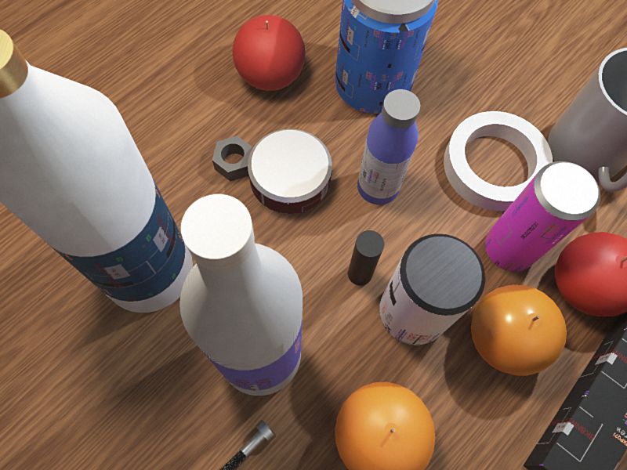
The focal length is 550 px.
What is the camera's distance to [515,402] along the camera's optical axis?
0.504m

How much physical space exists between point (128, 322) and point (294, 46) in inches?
12.74

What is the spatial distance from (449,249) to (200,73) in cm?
37.0

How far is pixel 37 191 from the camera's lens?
11.98 inches

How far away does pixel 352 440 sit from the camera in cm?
42.8

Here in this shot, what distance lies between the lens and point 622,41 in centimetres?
66.9

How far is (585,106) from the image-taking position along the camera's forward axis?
0.532 meters

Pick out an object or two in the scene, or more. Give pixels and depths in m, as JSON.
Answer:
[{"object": "bottle", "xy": [240, 298], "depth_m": 0.288}, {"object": "can", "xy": [542, 215], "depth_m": 0.443}, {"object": "nut", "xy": [228, 150], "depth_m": 0.586}]

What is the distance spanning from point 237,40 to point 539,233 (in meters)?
0.356

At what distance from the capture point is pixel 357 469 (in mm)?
429

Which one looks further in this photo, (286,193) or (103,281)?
(286,193)

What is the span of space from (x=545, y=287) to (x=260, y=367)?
0.324 meters

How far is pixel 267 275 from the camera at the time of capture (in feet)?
0.991

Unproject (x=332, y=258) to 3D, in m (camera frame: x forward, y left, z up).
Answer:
(0.553, -0.019, -0.024)

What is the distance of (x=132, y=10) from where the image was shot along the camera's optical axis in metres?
0.668

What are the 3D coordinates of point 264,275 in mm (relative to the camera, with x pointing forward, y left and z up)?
(298, 26, -22)

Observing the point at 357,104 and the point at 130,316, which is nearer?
the point at 130,316
